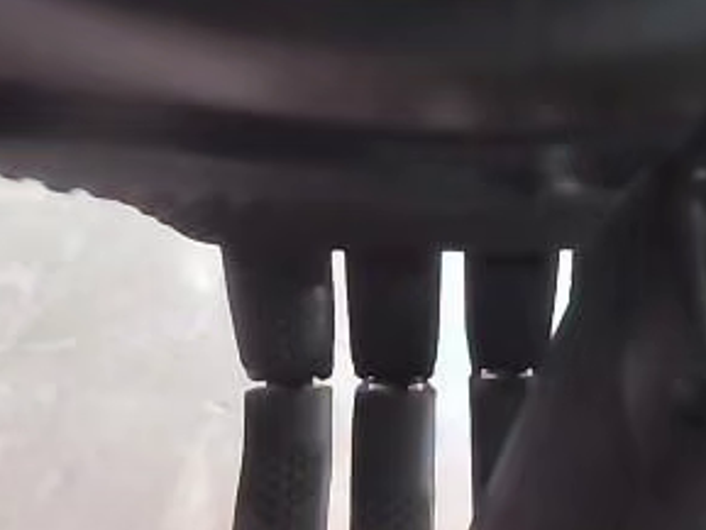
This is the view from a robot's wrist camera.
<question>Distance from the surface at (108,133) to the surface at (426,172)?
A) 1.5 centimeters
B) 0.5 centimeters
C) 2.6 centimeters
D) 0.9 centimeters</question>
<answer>C</answer>
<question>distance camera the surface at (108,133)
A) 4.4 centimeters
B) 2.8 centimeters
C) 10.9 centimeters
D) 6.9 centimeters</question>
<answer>D</answer>
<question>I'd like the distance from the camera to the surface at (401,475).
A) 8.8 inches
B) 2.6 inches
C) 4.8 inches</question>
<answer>C</answer>
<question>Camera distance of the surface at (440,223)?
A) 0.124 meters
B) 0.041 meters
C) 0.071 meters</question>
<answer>C</answer>
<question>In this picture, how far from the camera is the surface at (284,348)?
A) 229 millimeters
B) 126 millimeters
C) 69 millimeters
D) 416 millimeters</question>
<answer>B</answer>
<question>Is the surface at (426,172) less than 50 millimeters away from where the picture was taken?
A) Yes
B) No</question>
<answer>B</answer>
